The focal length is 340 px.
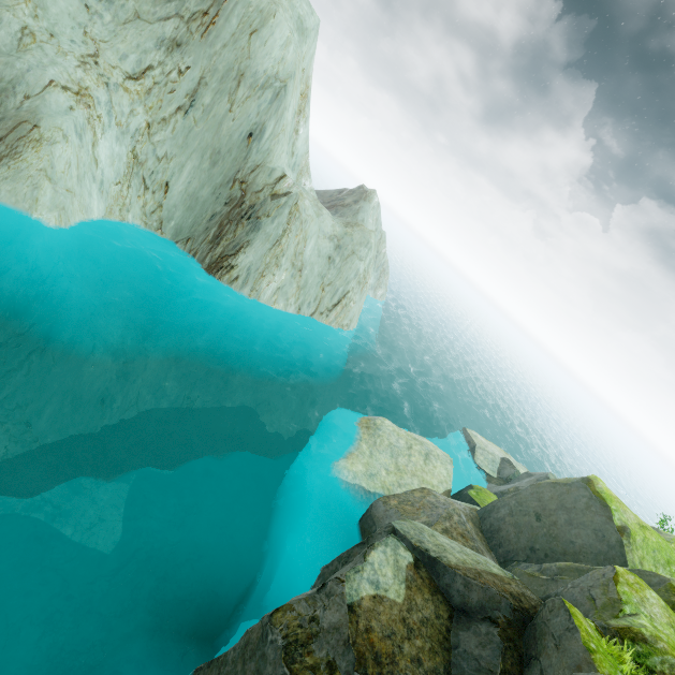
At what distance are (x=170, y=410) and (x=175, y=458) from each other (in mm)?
2674

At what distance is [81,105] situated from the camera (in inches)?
546

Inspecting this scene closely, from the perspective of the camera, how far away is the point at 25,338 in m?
14.6

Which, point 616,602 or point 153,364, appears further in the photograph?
point 153,364

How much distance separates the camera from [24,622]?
8.60m

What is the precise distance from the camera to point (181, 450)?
19.4m

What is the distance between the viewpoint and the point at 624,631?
19.5 feet

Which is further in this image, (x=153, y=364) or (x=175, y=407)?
(x=175, y=407)

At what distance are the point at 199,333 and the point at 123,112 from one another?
10.9 meters

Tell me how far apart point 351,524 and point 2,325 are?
16447mm

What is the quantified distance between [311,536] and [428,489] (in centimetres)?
507

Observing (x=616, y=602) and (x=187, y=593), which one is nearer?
(x=616, y=602)

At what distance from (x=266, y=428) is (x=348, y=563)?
1582 cm

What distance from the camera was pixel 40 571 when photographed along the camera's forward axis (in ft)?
30.9

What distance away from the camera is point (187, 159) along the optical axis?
58.3ft

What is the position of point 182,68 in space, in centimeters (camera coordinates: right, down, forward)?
(-735, -1283, 1634)

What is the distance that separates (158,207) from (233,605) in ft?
60.1

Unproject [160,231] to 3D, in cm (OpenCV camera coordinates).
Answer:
(-960, -576, 1867)

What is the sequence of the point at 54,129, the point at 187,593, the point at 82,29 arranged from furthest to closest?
the point at 82,29, the point at 54,129, the point at 187,593

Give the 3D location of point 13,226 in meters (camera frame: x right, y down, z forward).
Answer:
(-12.55, -4.28, 13.35)

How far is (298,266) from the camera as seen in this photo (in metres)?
21.2

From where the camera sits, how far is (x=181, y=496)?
13.3 metres

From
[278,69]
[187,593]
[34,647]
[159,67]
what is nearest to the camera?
[34,647]
